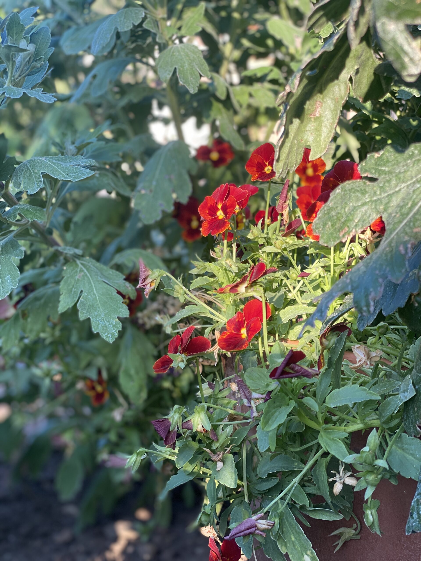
- Do you know how wide the slender green stem near 245,471 is (cm)?
- 0.2 cm.
- Nearer to camera: the slender green stem near 245,471, or the leaf with spots near 164,181?
- The slender green stem.
- The small green leaflet near 95,295 width (cm)?
- 5.1 cm.
- How much jaw opening does the leaf with spots near 164,181 require (cm)?
- 4.6 cm.
- Pick the farther one: the small green leaflet near 95,295 or the red pansy flower near 247,279.
- The small green leaflet.
